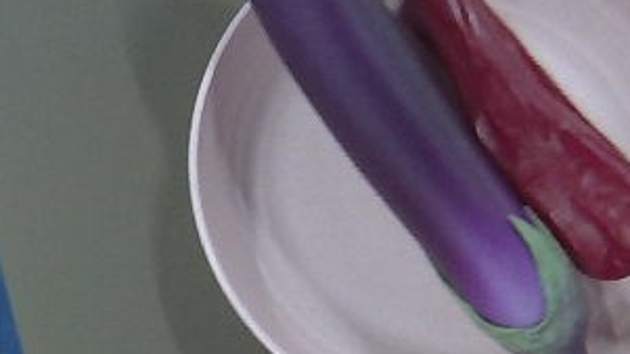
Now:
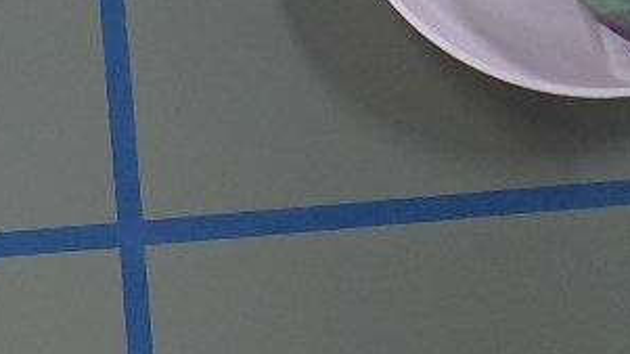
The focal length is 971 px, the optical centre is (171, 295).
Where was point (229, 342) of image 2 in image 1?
out of view
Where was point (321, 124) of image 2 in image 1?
out of view
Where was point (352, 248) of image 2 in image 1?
out of view
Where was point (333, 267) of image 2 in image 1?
out of view
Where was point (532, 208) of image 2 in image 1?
out of view
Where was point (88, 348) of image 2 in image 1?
out of view
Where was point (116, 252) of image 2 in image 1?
out of view
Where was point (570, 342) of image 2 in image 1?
out of view
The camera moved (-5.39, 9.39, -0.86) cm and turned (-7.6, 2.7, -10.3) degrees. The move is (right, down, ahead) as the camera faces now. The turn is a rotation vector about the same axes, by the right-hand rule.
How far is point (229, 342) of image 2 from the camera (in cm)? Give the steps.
Same point in image 1: out of view, so can't triangulate
Depth ~ 38.5 cm
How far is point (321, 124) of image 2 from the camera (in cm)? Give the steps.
Same point in image 1: out of view, so can't triangulate
Depth ~ 38.5 cm
